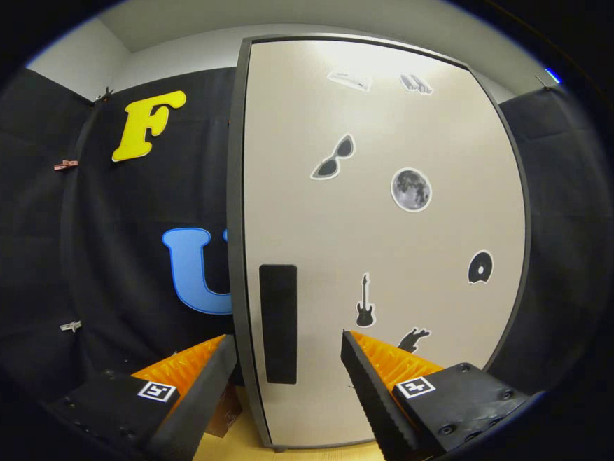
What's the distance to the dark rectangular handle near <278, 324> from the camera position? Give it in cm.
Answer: Approximately 20.1 centimeters.
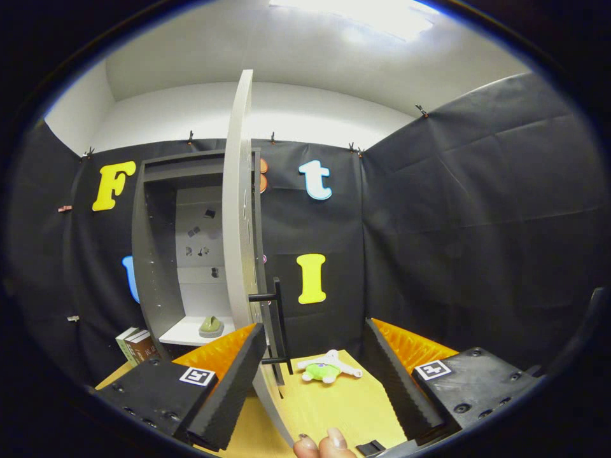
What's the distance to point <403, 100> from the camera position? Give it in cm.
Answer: Approximately 150.3 centimeters.
